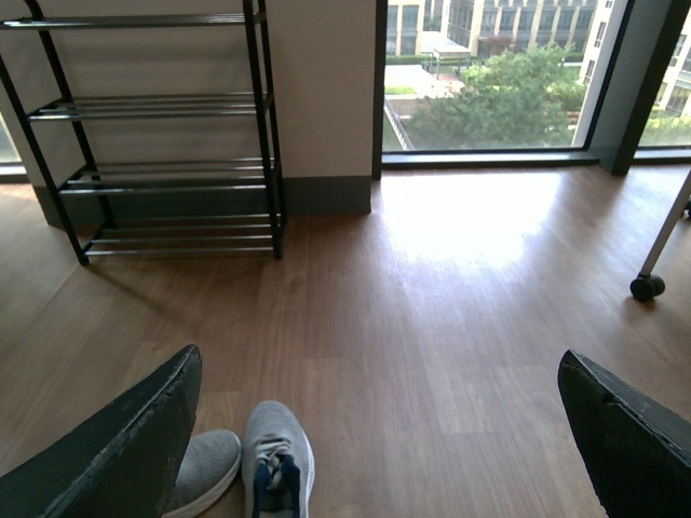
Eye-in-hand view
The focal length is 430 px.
camera depth of the spot at (x=495, y=76) (inches): 58
the spot at (x=225, y=371) observed depth (inches): 30
sensor-to-spot at (x=614, y=446) distance (inches): 3
the spot at (x=62, y=246) z-depth (inches): 43
the spot at (x=412, y=124) → the spot at (x=225, y=371) length (inches): 46
farther-by the spot at (x=412, y=124) vs the spot at (x=79, y=453) (inches): 59
the spot at (x=39, y=45) depth value (inches): 37
